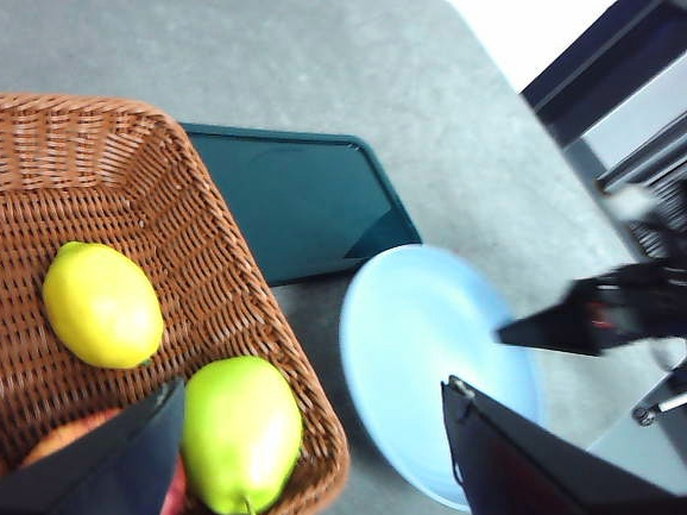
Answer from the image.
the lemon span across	7.1 cm.
